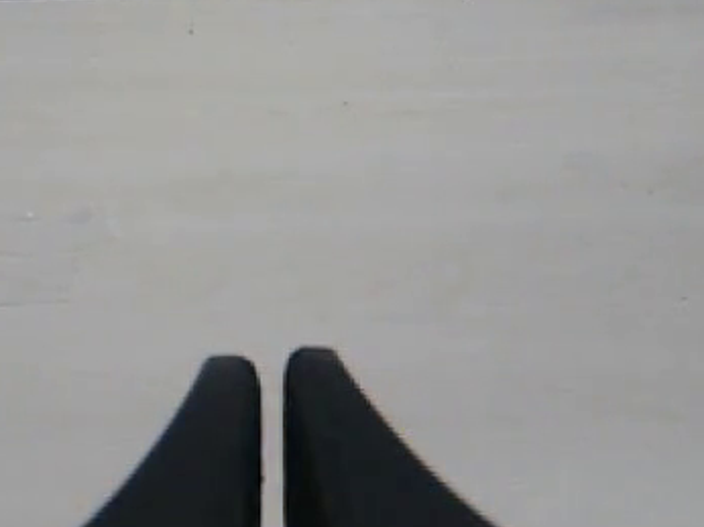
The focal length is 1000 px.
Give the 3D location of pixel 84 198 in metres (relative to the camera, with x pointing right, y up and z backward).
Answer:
(-0.130, 0.031, -0.476)

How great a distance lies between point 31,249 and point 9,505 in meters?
0.143

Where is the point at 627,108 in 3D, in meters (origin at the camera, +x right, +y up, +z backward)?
(0.148, 0.084, -0.563)

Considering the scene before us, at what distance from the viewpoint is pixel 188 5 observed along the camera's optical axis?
0.662m

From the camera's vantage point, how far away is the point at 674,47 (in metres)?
0.624

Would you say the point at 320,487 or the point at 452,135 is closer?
the point at 320,487

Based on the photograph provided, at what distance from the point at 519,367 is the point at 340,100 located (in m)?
0.219

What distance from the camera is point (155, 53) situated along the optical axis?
0.603 m

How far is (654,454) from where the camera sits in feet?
1.211

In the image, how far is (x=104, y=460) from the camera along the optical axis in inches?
13.81

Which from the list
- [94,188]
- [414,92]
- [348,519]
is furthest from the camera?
[414,92]

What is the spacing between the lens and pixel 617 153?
52.6cm

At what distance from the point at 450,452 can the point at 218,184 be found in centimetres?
19.2

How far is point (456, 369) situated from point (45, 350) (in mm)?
161

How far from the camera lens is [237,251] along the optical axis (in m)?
0.448

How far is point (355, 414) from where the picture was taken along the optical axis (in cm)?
10.0

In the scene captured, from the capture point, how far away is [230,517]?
0.080 meters

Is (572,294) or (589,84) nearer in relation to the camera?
(572,294)

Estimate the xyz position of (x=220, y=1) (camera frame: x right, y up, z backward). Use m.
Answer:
(-0.089, 0.179, -0.669)

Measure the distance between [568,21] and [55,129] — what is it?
0.333 m

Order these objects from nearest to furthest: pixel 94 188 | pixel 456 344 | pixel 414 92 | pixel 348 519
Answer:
pixel 348 519 → pixel 456 344 → pixel 94 188 → pixel 414 92

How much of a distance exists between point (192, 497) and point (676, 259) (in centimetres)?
40.5

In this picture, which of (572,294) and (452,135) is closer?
(572,294)
